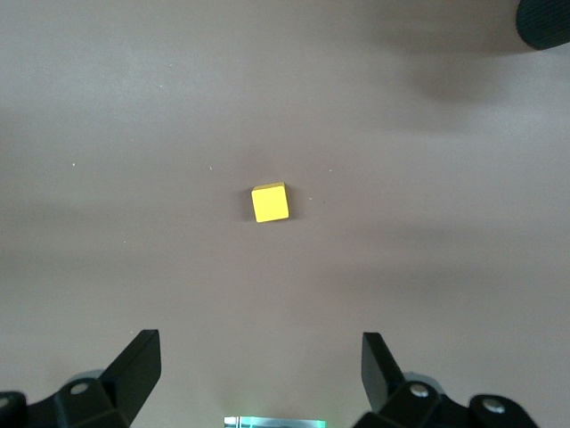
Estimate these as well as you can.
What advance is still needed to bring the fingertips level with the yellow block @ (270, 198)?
35.8 cm
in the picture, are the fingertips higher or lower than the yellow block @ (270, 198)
Lower
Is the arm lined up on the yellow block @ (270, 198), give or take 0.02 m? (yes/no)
No
